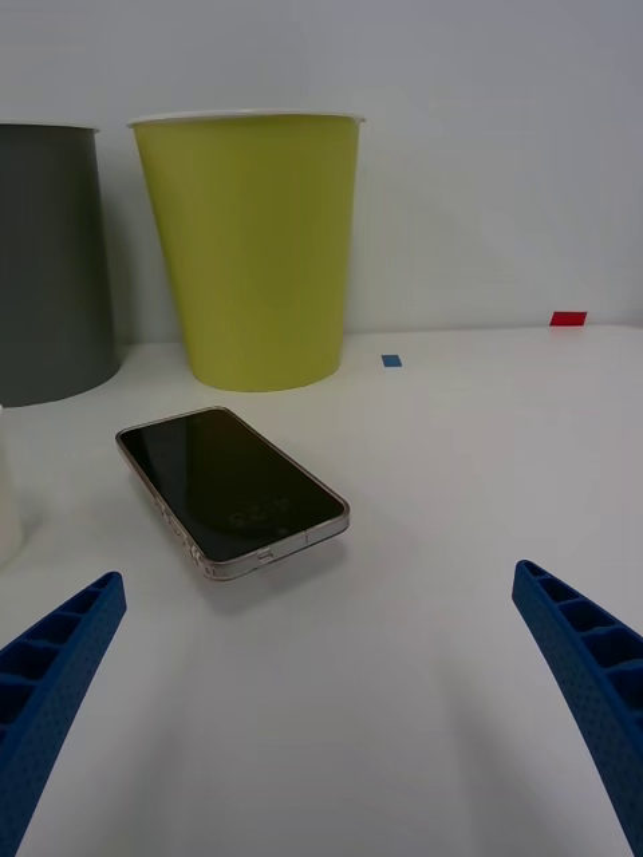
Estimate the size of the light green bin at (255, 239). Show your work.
Actual span ~ 22.8 cm
Edges: (245, 113), (245, 390)
Span in the image = 390 - 113 = 277 px
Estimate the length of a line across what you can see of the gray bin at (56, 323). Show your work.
Actual span ~ 22.9 cm
Edges: (58, 127), (58, 398)
Span in the image = 398 - 127 = 271 px
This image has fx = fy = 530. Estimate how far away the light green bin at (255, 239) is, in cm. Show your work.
Depth = focal length * actual span / span in the image = 530 * 22.8 / 277 = 43.6 cm
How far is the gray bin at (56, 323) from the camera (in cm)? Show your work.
Depth = focal length * actual span / span in the image = 530 * 22.9 / 271 = 44.8 cm
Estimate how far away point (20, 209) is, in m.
0.415
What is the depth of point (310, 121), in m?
0.389
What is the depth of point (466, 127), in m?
0.554
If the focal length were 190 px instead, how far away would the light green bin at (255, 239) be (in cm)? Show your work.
Depth = focal length * actual span / span in the image = 190 * 22.8 / 277 = 15.6 cm
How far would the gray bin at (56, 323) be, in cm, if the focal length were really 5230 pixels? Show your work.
Depth = focal length * actual span / span in the image = 5230 * 22.9 / 271 = 441.9 cm
